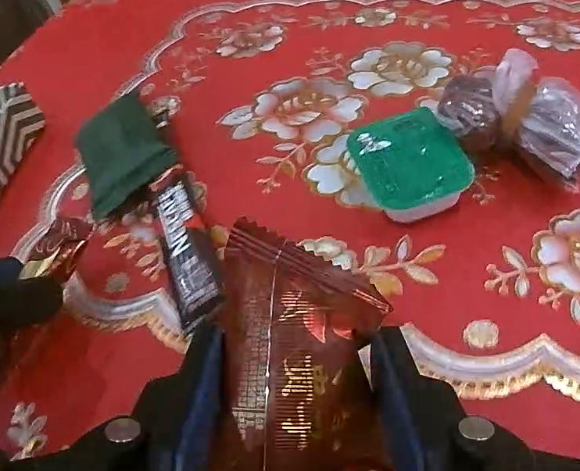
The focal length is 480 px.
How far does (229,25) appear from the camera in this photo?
33.2 cm

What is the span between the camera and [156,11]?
0.388 meters

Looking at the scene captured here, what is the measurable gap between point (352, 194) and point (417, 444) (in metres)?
0.146

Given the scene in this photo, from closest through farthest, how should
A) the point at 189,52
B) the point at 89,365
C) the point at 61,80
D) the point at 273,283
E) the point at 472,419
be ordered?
the point at 472,419
the point at 273,283
the point at 89,365
the point at 189,52
the point at 61,80

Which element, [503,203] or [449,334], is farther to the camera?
[503,203]

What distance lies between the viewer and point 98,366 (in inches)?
7.22

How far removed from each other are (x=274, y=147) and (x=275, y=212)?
0.042 m

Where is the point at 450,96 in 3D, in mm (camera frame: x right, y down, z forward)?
(69, -59, 192)

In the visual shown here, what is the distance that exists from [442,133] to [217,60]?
0.173 m

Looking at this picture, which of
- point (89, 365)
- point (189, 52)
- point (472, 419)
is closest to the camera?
point (472, 419)

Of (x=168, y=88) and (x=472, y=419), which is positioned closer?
(x=472, y=419)

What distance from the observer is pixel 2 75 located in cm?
40.2

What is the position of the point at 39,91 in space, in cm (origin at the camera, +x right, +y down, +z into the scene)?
(-21.0, -11.8, 35.1)

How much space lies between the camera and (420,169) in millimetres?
185

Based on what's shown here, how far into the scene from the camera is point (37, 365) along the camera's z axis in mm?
189

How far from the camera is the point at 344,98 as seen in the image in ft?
0.821

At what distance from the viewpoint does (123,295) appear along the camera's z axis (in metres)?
0.203

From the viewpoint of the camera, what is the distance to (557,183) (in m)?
0.167

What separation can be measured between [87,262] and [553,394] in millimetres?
206

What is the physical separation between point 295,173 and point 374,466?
148mm

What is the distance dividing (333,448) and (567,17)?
306 mm

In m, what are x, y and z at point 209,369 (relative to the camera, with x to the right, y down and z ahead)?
(-0.017, 0.028, 0.098)

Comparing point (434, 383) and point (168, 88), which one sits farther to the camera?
point (168, 88)
